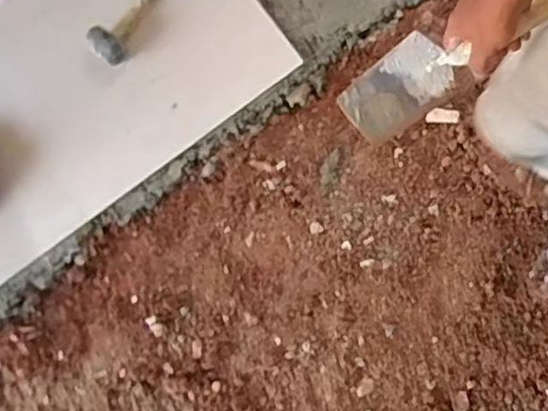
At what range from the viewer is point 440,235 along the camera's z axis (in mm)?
1279

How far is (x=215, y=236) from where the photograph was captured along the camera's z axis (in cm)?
143.3

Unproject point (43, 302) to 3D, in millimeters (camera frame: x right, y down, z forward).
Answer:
(-472, 206, 1489)

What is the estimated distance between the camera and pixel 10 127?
5.030 feet

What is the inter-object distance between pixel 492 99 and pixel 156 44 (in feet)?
2.96

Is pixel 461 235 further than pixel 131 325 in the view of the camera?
No

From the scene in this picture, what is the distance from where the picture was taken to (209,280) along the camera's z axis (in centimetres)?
142.2

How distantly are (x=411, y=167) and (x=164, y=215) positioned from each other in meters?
0.56

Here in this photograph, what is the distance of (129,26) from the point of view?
1497mm

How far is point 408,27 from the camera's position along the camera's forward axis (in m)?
1.38

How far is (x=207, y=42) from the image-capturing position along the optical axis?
144.6 centimetres

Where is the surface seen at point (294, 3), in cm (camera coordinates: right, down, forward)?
(5.2, -45.9, 142.2)

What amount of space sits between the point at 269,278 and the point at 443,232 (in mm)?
386

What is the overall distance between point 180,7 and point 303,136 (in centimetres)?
40.5

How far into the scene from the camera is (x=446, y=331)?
1248 millimetres

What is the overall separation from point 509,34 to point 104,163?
3.439ft

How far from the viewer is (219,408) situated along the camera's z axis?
137.2cm

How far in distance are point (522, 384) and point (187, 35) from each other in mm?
1047

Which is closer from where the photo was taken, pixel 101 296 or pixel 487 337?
pixel 487 337

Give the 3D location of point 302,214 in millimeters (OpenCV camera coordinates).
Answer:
(68, 19, 1369)
